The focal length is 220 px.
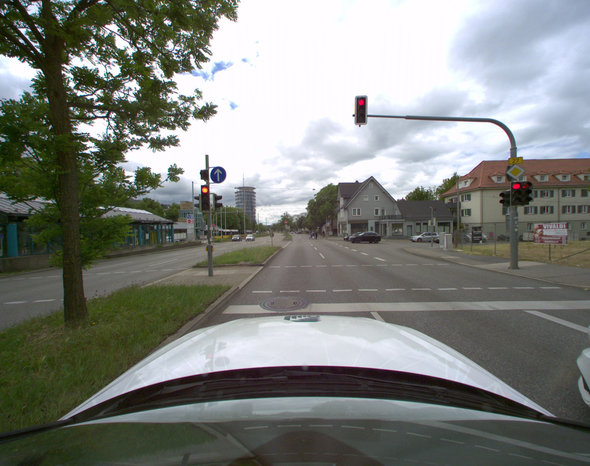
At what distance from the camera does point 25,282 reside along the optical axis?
8694 millimetres

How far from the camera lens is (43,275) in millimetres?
10455

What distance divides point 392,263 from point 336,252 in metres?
5.90

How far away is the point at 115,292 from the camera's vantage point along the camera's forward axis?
524cm

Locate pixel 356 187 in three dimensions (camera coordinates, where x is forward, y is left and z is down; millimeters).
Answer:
(47933, -12382, -9543)

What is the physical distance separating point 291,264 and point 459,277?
21.3ft

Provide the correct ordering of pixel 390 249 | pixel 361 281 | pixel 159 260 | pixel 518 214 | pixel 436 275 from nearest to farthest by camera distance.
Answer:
1. pixel 361 281
2. pixel 436 275
3. pixel 159 260
4. pixel 390 249
5. pixel 518 214

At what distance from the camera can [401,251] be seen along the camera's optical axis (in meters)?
16.6

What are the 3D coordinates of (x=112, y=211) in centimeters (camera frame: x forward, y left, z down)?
(346, 293, -31)

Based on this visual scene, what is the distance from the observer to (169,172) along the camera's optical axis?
380 cm

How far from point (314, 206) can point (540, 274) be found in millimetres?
58177

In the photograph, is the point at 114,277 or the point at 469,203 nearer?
the point at 114,277

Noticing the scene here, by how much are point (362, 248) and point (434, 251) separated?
6066mm

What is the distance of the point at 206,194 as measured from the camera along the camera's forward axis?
24.8 feet

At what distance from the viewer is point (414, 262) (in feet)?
34.8

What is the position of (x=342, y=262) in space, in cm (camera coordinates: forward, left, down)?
(1125, -220, 153)

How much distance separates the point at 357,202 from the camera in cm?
4358

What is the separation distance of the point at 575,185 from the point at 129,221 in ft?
206

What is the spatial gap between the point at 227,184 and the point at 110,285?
492cm

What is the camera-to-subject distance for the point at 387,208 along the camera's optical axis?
4359cm

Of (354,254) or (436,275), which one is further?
(354,254)

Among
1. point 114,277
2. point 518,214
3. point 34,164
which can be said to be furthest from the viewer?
point 518,214

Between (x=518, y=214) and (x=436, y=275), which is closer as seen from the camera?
(x=436, y=275)
